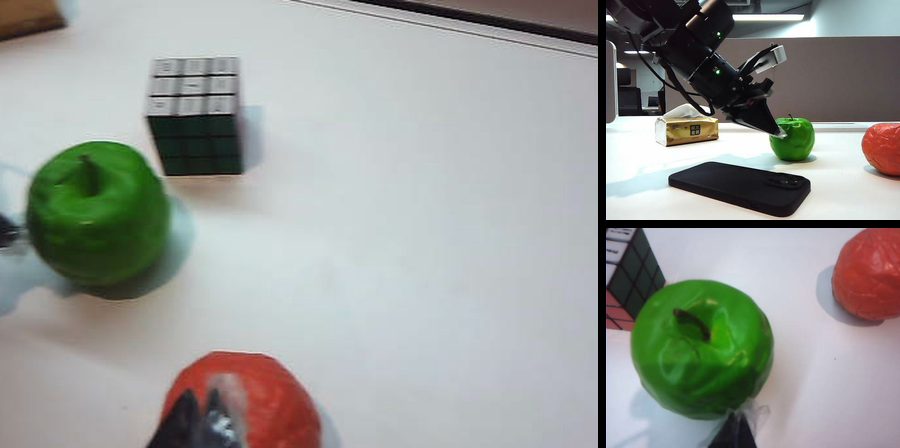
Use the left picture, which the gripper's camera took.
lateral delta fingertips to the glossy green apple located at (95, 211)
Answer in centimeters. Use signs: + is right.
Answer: -8.0
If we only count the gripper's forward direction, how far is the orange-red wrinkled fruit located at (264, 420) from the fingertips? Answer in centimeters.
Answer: 8.7
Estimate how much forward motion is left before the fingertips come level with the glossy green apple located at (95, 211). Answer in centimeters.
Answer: 18.7
